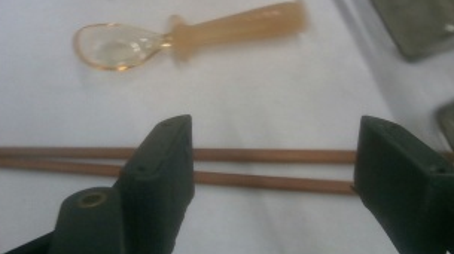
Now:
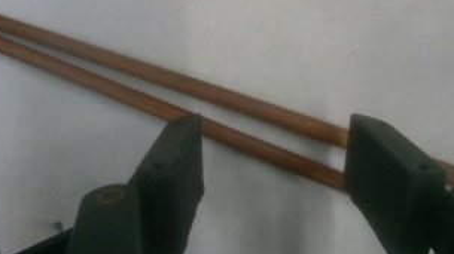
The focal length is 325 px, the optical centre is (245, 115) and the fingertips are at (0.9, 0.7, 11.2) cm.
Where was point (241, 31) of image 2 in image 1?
[201, 111]
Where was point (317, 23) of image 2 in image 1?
[247, 91]
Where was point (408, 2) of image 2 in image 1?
[298, 62]
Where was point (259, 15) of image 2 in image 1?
[209, 98]
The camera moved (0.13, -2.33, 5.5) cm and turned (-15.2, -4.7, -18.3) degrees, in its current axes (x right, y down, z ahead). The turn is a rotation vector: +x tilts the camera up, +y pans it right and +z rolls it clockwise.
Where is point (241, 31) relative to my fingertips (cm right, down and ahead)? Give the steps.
Match in image 1: (201, 111)
Lens distortion: small
Corrected for the turn = (201, 111) rotated by (15.2, 4.7, 18.3) degrees = (244, 14)
Parallax in y = 14 - 31 = -17 px
Pixels from centre = 14 - 115 = -101 px
Depth = (focal length × move down - pixels from centre × move ahead) / parallax = (325 × (-2.33) - (-101) × 5.5) / (-17) = (-757.25 - (-555.5)) / (-17) = -201.75 / (-17) = 11.9 cm
Right of the camera = (x - centre x) × depth / focal length = (241 - 245) × 11.9 / 325 = -0.1 cm
Down from the camera = (y - centre y) × depth / focal length = (31 - 115) × 11.9 / 325 = -3.1 cm
From the fingertips = (right, down, depth) - fingertips = (-0.1, -3.1, 11.9) - (0.9, 0.7, 11.2) = (-1.0, -3.8, 0.7) cm
Would the fingertips close on that exact spot? no
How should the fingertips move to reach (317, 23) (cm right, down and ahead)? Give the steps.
Match in image 1: (247, 91)
Lens distortion: small
Corrected for the turn = (247, 91) rotated by (15.2, 4.7, 18.3) degrees = (297, 8)
Parallax in x = 297 - 317 = -20 px
Pixels from centre = 297 - 245 = 52 px
Depth = (focal length × move right - pixels from centre × move ahead) / parallax = (325 × 0.13 - 52 × 5.5) / (-20) = (42.25 - 286) / (-20) = -243.75 / (-20) = 12.2 cm
Right of the camera = (x - centre x) × depth / focal length = (317 - 245) × 12.2 / 325 = 2.7 cm
Down from the camera = (y - centre y) × depth / focal length = (23 - 115) × 12.2 / 325 = -3.5 cm
From the fingertips = (right, down, depth) - fingertips = (2.7, -3.5, 12.2) - (0.9, 0.7, 11.2) = (1.8, -4.2, 1.0) cm
Would the fingertips close on that exact spot? no
